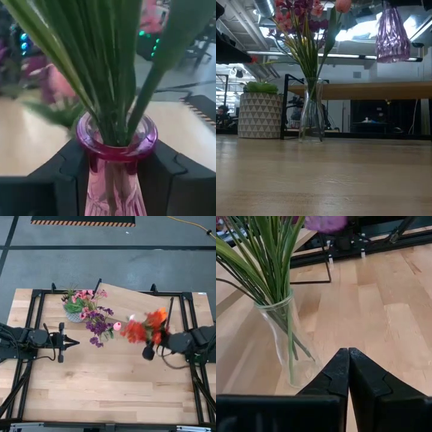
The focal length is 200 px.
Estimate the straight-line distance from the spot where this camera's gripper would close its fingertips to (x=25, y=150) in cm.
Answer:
38.4

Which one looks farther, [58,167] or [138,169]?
[138,169]

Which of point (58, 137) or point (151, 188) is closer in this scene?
point (151, 188)

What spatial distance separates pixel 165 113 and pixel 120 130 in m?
0.361

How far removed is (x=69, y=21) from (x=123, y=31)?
0.017 m

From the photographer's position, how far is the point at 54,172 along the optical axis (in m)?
0.059

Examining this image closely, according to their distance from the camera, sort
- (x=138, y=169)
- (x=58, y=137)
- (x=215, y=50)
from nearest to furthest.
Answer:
(x=138, y=169), (x=58, y=137), (x=215, y=50)

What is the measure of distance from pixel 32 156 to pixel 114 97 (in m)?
0.410

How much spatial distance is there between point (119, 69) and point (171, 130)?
0.334 meters

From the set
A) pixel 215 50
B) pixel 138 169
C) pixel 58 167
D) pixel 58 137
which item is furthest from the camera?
pixel 215 50

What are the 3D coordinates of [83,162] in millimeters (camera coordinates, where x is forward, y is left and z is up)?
(74, 9, -21)

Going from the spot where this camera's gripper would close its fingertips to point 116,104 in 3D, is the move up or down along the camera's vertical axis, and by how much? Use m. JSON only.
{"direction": "up", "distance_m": 0.019}

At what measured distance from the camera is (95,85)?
7.2cm

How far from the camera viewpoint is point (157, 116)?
16.01 inches

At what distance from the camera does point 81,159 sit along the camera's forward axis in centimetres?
7.0

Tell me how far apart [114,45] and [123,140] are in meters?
0.040

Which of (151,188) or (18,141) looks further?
(18,141)

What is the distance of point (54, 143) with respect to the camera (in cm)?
47.2

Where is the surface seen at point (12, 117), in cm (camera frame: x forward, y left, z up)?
(50.6, 26.2, -2.5)

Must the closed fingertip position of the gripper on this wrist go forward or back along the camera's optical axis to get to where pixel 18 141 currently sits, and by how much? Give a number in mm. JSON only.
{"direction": "forward", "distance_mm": 339}

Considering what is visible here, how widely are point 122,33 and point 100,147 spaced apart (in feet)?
0.144

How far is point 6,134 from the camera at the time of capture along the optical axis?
45.5 centimetres

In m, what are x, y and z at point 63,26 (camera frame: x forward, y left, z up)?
(0.060, 0.014, 0.026)

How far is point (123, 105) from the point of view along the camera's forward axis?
7.6 centimetres

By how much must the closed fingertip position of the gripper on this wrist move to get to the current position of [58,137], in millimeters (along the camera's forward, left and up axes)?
(383, 126, -58)

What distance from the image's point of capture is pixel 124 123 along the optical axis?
8.0cm

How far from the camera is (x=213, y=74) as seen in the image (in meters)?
3.571
